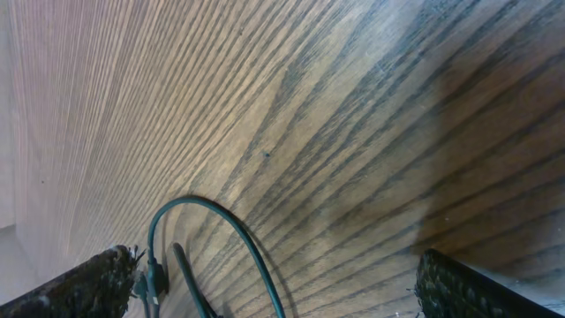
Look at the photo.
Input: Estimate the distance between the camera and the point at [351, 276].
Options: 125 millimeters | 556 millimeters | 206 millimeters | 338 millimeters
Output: 125 millimeters
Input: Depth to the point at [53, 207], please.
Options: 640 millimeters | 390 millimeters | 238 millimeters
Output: 390 millimeters
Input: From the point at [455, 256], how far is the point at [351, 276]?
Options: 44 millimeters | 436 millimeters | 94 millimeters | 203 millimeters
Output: 44 millimeters
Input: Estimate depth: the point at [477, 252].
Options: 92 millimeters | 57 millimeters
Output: 92 millimeters
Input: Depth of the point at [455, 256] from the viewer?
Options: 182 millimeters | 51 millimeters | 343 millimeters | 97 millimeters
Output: 97 millimeters
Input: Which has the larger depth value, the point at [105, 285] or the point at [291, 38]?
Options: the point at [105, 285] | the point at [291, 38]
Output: the point at [291, 38]
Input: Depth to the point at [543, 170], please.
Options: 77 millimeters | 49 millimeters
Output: 77 millimeters
